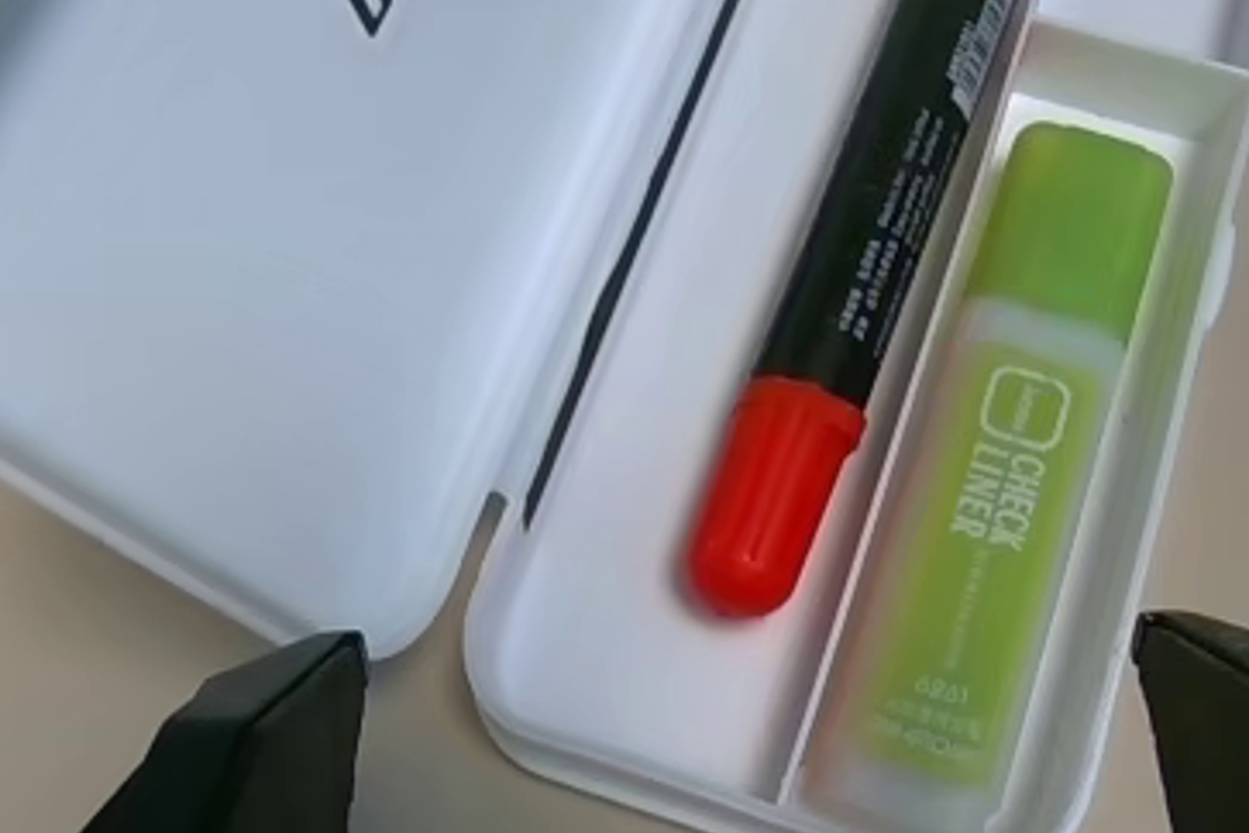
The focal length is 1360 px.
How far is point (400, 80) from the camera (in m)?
0.172
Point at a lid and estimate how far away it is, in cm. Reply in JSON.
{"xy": [246, 153], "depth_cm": 15.3}
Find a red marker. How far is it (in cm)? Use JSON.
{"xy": [803, 407], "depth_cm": 19.1}
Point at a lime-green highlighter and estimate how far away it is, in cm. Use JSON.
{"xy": [916, 734], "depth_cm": 18.1}
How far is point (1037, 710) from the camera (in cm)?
18.6
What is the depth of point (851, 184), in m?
0.202
